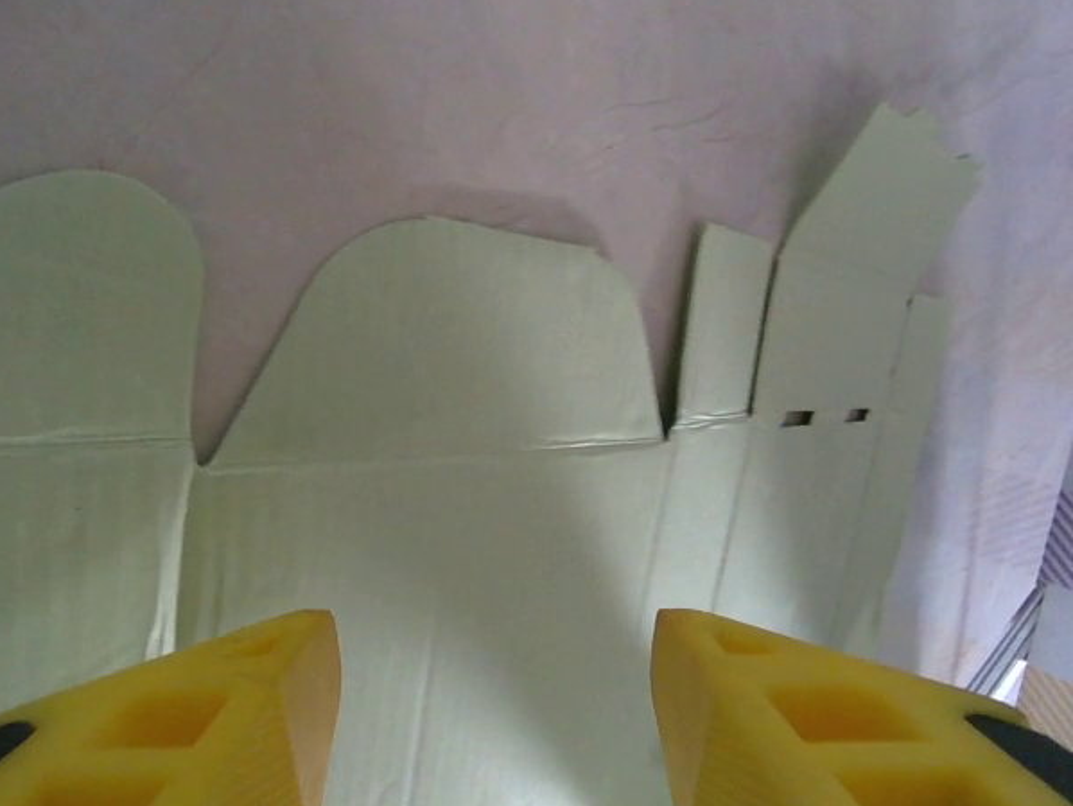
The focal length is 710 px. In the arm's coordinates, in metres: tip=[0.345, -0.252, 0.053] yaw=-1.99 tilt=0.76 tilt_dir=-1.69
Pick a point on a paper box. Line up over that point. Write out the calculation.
Paper box: at (445, 397)
Going straight down, the gripper lands at: (365, 562)
Gap right in the image ≈ 0.016 m
Gap up in the image ≈ 0.026 m
Image right, in the arm's axes = (cos(yaw), sin(yaw)) = (cos(-1.99), sin(-1.99)) = (-0.407, -0.913)
Image up, in the arm's axes = (-sin(yaw), cos(yaw)) = (0.913, -0.407)
Move = gap right × image right + gap up × image up = 0.016 × (-0.407, -0.913) + 0.026 × (0.913, -0.407) = (0.017, -0.025) m
New position = tip + move = (0.345, -0.252) + (0.017, -0.025) = (0.362, -0.277) m
Length of the move = √(0.017² + (-0.025)²) = 0.030 m
Already lined up (within 0.02 m)? 0.030 ≥ 0.02, so no
